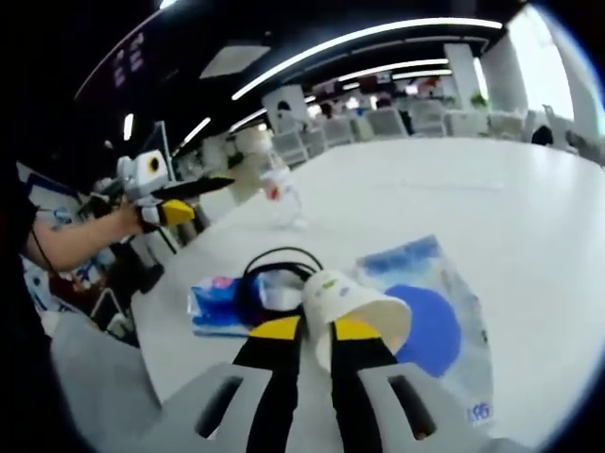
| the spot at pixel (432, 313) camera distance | 0.145 m |
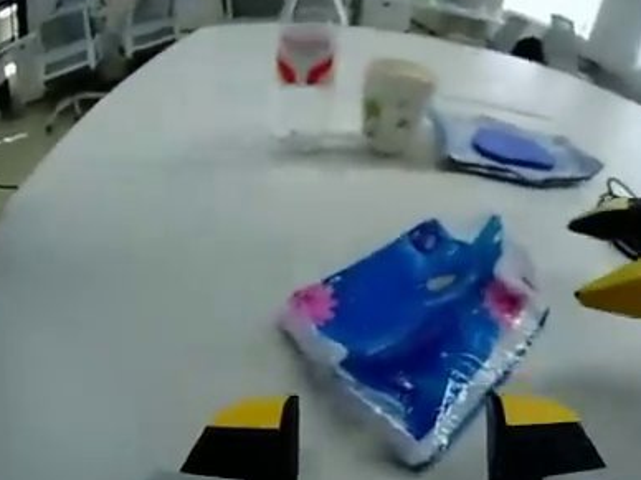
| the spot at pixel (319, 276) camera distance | 0.207 m |
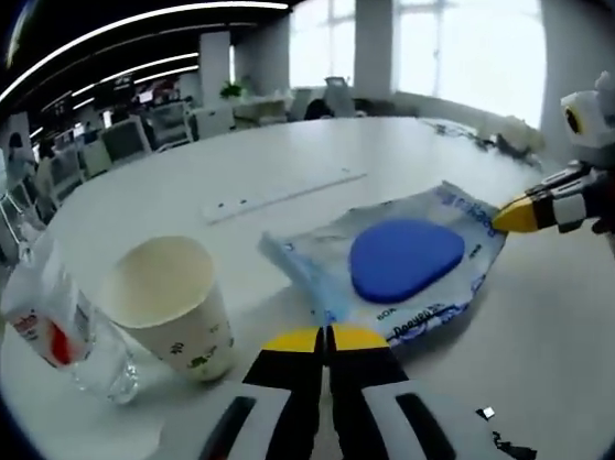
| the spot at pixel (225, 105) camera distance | 2.611 m |
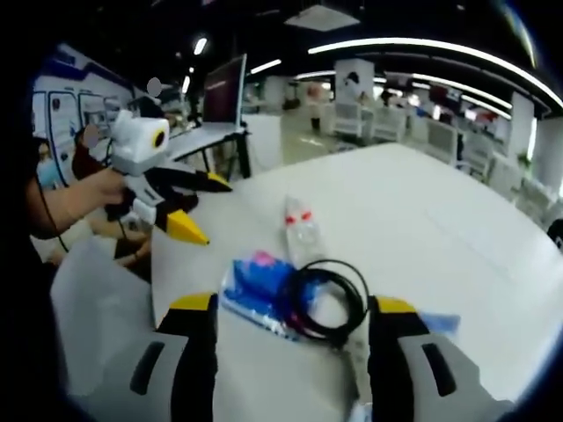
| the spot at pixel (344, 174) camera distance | 0.549 m |
